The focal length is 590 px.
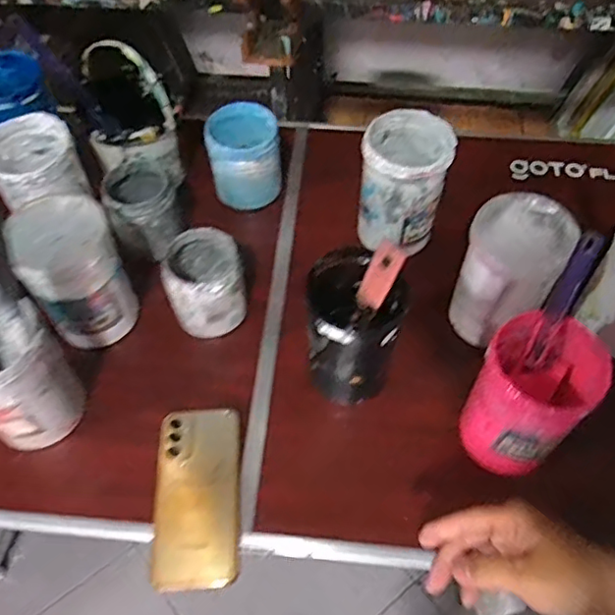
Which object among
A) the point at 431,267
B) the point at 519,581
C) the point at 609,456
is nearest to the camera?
the point at 519,581

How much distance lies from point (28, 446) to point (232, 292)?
25.7 cm

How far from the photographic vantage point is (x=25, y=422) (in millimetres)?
545

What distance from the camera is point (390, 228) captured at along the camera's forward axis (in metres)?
0.677

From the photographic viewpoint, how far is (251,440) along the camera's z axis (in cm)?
58.6

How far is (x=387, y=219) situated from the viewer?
2.191ft

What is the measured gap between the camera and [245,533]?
54.4 centimetres

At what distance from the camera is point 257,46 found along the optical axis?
91.2cm

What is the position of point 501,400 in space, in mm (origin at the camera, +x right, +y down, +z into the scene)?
(160, 77, 485)

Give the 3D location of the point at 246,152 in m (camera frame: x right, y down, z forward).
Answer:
(-0.074, -0.186, 0.706)

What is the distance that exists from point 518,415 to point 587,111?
1.252 meters

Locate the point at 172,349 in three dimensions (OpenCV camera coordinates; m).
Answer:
(-0.153, 0.047, 0.666)

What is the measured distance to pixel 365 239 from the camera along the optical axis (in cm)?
71.8

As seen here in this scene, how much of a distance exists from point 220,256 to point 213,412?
176mm

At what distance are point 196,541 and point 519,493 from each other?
1.352ft

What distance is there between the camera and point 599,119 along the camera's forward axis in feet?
4.825

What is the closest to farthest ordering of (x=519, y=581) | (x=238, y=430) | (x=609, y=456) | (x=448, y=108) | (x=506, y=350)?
(x=519, y=581)
(x=506, y=350)
(x=238, y=430)
(x=609, y=456)
(x=448, y=108)

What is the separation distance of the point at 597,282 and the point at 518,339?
13.7 cm

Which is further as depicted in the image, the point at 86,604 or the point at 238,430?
the point at 86,604

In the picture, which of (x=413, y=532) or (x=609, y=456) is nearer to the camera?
(x=413, y=532)

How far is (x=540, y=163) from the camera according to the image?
79.7 centimetres

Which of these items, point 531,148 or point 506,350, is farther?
point 531,148

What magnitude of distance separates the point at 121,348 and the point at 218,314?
0.128 metres
